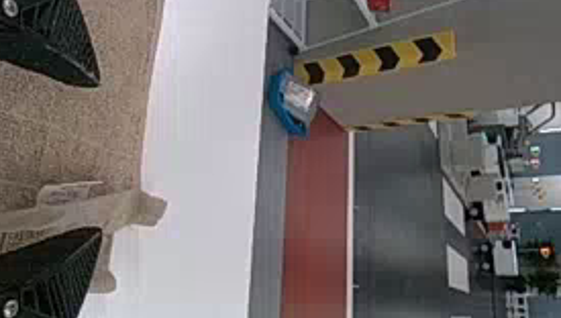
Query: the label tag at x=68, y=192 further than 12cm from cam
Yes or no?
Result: yes
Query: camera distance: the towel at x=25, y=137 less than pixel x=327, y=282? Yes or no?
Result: yes
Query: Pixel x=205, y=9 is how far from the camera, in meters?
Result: I'd estimate 0.358m.
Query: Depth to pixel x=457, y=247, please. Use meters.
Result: Pixel x=457, y=247 sits about 6.846m away.
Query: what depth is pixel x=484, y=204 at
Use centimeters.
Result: Roughly 826.9cm.
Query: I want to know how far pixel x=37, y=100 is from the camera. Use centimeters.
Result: Close to 21.2cm.
